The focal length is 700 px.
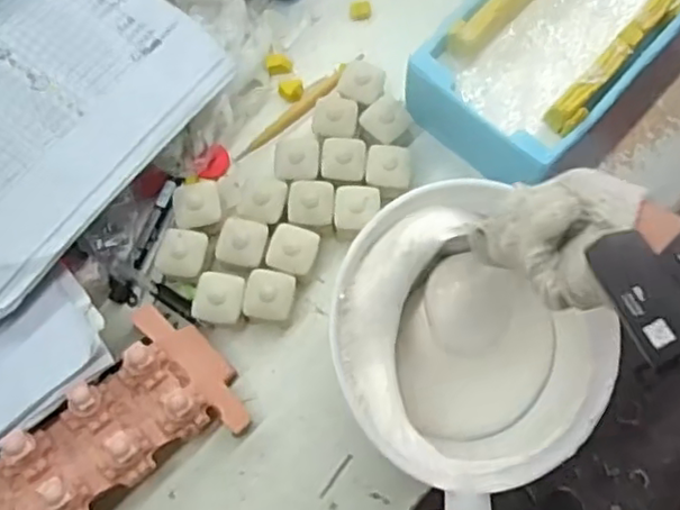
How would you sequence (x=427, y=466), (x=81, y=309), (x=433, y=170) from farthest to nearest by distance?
(x=433, y=170) > (x=81, y=309) > (x=427, y=466)

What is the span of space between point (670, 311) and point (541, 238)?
97mm

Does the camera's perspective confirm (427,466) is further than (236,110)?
No

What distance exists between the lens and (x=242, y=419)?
610 mm

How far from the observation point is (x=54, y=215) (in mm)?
579

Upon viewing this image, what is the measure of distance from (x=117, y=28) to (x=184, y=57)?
6.2cm

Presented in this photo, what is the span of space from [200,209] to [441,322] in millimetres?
231

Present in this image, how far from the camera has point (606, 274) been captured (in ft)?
1.190

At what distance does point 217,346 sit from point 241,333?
0.023 metres

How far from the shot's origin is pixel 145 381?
0.598 meters

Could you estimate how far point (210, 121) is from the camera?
65.8 centimetres

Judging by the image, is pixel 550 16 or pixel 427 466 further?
pixel 550 16

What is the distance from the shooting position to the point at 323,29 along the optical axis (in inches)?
28.38

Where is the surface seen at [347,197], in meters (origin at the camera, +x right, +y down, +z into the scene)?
(0.008, -0.054, 0.631)

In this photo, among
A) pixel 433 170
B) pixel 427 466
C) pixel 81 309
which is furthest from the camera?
pixel 433 170

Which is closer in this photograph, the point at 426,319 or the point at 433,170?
the point at 426,319

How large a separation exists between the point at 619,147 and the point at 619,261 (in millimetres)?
363

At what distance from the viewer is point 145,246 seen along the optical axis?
0.652 m

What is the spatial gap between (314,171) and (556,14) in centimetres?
27.6

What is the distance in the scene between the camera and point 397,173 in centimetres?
63.4

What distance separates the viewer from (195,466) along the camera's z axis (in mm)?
619

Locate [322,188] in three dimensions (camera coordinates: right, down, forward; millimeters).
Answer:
(-15, -62, 632)

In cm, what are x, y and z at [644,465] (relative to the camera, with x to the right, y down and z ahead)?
(58.5, 39.7, 136.1)
